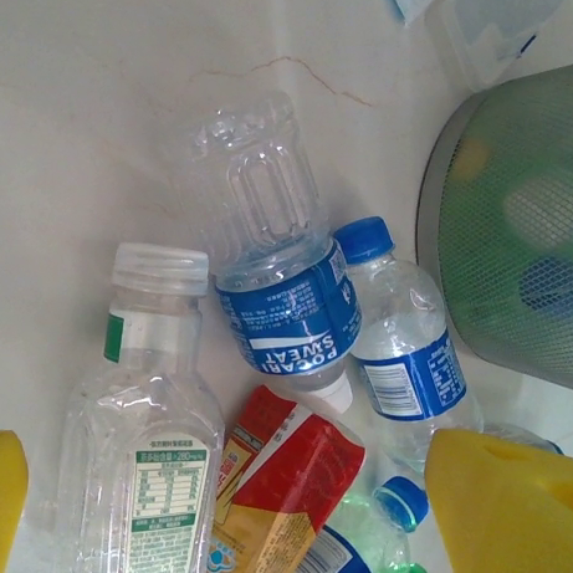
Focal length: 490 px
Operator: A mislabeled point sits on the blue cap seen at x=363, y=240 although it was supposed to mark the white-capped bottle seen at x=143, y=426. Is the mistake an offset to the right or left?
Robot: Right
Operator: Which side of the blue-labelled bottle seen at x=410, y=371 is the white-capped bottle seen at x=143, y=426 not on, left or right?
Robot: Right
